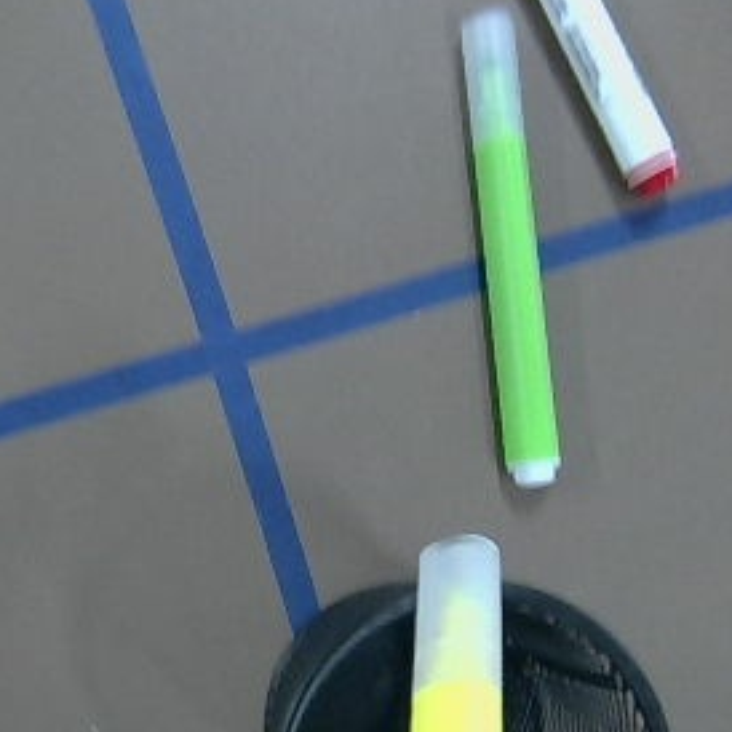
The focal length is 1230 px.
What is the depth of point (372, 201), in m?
0.361
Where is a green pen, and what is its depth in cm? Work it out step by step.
Pixel: (490, 46)
Edges: (486, 12), (534, 488)
Span in pixels = √((534 - 486)² + (488 - 12)²) = 478 px
True span ≈ 13.8 cm
Distance = focal length × true span / span in pixels = 1230 × 13.8 / 478 = 35.5 cm
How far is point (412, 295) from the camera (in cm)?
36.3
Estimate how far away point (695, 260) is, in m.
0.372
